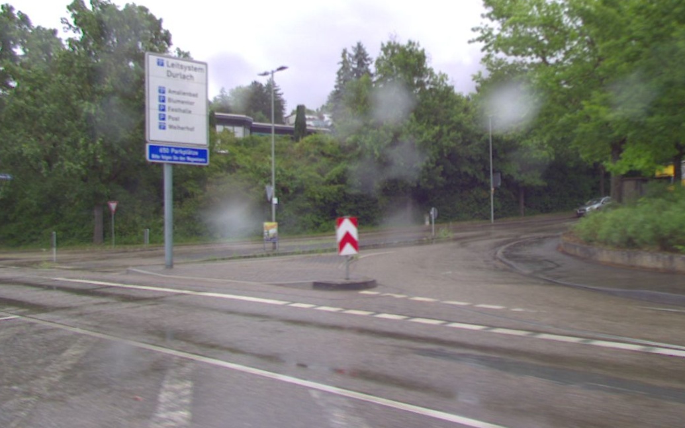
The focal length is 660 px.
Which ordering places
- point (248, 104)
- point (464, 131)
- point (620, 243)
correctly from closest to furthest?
point (620, 243) < point (248, 104) < point (464, 131)

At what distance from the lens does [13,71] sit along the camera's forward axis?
143ft

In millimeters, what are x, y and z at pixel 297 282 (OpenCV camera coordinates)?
(-924, 1424, 14192)

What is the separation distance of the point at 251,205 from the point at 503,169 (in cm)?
2081

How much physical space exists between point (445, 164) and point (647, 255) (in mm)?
32542

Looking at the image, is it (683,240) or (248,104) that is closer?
(683,240)

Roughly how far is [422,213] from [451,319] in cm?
4216

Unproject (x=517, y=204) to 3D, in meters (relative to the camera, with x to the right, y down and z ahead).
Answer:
(14.98, -0.74, 55.18)

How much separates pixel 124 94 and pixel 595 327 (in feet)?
129

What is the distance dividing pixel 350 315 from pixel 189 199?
43.2 m

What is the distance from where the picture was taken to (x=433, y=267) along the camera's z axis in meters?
20.4

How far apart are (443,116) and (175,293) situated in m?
43.0

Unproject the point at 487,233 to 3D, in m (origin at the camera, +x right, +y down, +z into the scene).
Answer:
(11.91, 1.57, 53.11)

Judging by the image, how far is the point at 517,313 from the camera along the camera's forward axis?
975 centimetres

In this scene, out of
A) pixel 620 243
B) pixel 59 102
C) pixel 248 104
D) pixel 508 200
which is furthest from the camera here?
pixel 508 200

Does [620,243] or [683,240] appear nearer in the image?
[683,240]

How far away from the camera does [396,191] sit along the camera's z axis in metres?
49.7

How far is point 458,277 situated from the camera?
17.0 meters

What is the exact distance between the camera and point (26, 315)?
1176 cm

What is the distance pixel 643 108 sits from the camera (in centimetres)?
1674

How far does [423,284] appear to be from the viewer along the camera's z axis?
582 inches

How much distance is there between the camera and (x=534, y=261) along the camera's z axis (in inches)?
839
